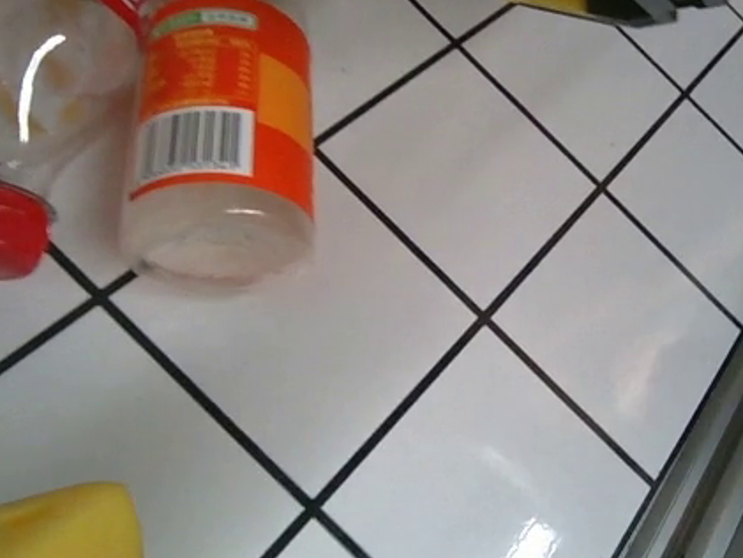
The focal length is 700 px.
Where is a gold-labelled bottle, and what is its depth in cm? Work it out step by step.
Position in the image: (217, 207)
Edge pixels: (142, 84), (309, 84)
Apparent size = 309 − 142 = 167 px
Physical size ≈ 5.2 cm
Depth = focal length × physical size ÷ apparent size = 700 × 5.2 ÷ 167 = 21.8 cm
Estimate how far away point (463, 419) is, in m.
0.266
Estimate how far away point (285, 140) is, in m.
0.216
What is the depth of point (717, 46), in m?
0.429
